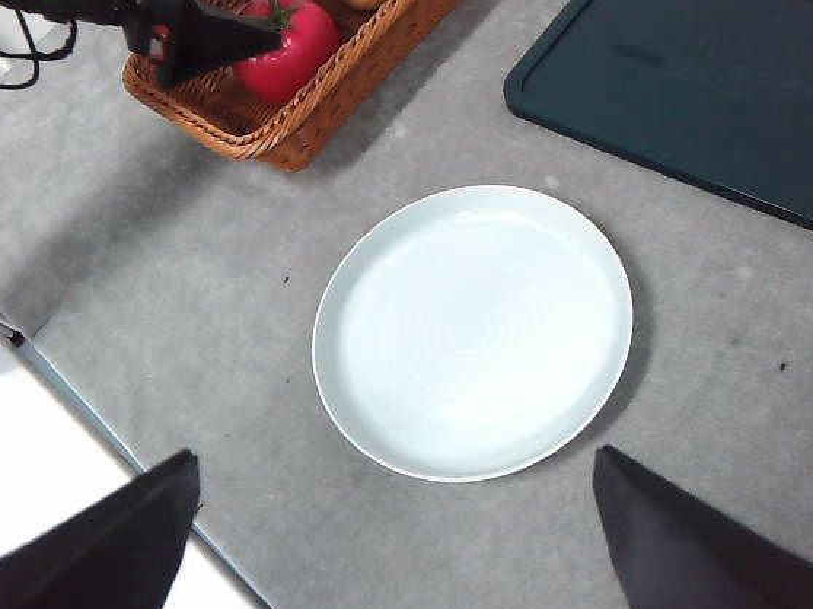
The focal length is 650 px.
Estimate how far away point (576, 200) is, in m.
0.403
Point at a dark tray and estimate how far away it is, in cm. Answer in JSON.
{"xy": [700, 72], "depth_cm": 40.9}
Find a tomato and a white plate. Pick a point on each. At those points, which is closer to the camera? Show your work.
Tomato: pixel (276, 73), depth: about 48.2 cm
White plate: pixel (474, 324), depth: about 38.4 cm
Comparison: 38.4 < 48.2
Closer: white plate
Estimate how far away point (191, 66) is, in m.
0.432
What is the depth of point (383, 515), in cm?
35.6
